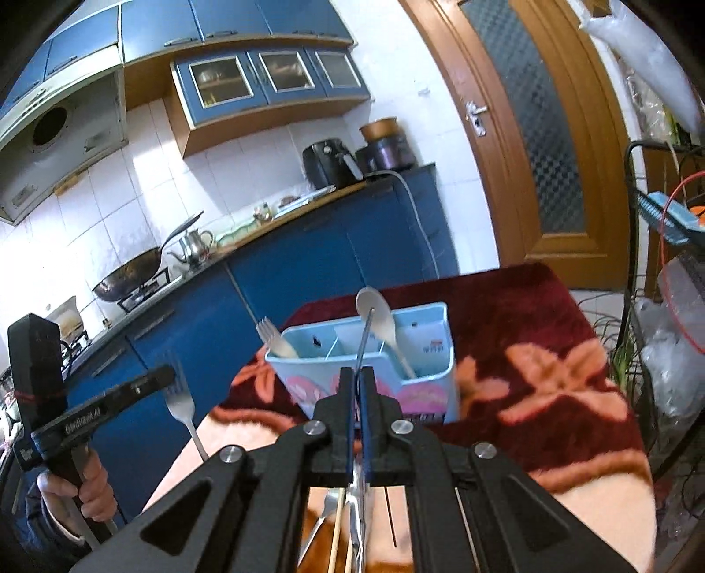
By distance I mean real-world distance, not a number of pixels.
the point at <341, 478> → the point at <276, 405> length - 0.349m
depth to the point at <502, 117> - 0.872m
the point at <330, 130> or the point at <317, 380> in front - the point at <317, 380>
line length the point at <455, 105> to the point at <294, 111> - 0.820m
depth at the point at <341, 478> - 0.067m
